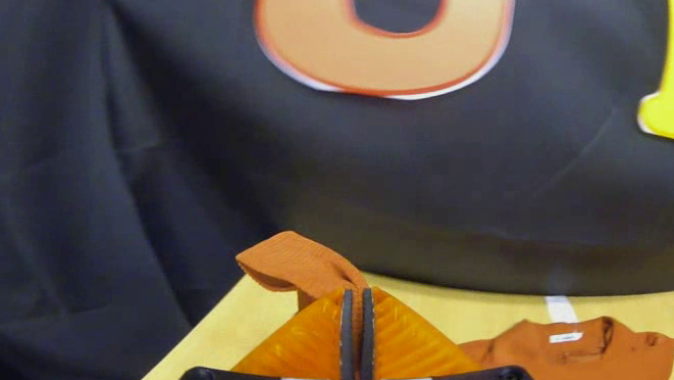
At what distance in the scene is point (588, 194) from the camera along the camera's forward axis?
30.4 centimetres

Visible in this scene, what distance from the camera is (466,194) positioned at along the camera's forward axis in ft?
1.18

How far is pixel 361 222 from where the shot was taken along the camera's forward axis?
45.0 centimetres

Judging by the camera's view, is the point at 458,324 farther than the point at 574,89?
Yes

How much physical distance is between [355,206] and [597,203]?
31.7 cm

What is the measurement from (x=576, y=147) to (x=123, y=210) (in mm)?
674

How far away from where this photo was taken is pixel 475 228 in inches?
15.13

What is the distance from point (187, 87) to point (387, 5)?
11.77 inches

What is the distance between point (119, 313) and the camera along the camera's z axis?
509 millimetres

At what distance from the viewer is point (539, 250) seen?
0.38 meters

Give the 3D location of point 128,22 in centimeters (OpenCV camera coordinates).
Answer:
(-33.8, -28.2, 37.2)

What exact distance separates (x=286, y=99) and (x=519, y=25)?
0.930 feet

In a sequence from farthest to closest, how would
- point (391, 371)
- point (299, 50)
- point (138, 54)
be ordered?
1. point (138, 54)
2. point (299, 50)
3. point (391, 371)

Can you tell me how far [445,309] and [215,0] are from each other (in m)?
0.60

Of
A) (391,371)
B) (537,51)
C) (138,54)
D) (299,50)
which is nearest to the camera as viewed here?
(391,371)

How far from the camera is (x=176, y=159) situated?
0.50m

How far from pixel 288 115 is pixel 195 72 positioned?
0.16 metres

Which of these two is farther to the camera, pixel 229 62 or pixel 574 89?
pixel 229 62

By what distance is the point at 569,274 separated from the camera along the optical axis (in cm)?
39.1

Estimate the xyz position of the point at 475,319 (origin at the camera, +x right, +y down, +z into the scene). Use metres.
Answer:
(0.203, 0.228, 0.428)

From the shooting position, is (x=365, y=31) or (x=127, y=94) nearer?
(x=365, y=31)

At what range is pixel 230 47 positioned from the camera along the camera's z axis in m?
0.36

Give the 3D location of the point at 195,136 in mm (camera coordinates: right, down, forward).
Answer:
(-220, -88, 463)
